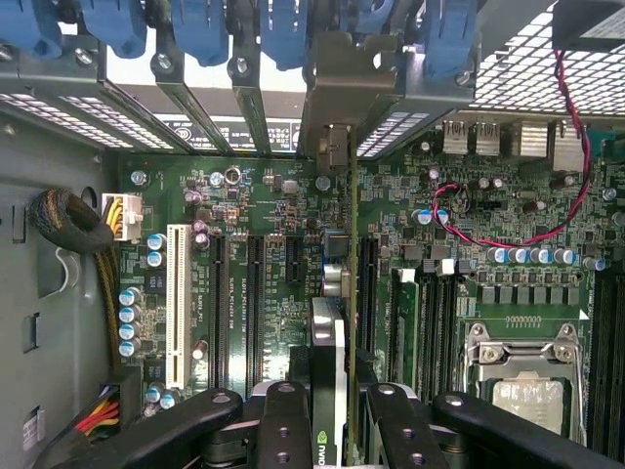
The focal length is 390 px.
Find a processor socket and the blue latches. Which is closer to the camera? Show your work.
Processor socket: at (528, 392), depth ≈ 22.0 cm
Blue latches: at (196, 28), depth ≈ 8.9 cm
Comparison: 8.9 < 22.0
Closer: blue latches
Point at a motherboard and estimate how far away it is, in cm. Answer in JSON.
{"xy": [264, 194], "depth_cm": 21.3}
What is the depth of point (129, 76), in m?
0.104
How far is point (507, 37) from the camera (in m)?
0.110
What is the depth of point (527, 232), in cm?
22.3
